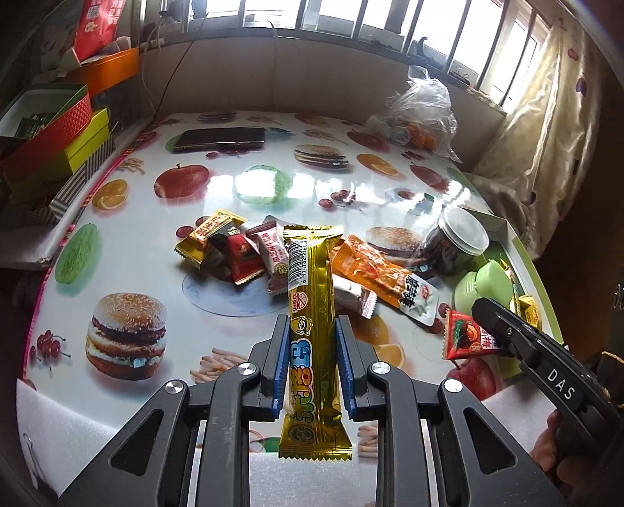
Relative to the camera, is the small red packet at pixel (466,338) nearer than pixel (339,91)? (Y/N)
Y

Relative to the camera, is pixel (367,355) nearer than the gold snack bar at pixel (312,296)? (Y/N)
Y

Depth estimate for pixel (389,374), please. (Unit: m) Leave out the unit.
0.074

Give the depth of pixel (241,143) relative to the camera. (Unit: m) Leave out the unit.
0.350

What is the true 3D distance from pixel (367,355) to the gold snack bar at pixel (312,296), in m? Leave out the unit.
0.040

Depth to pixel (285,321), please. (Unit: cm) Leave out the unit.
11.2

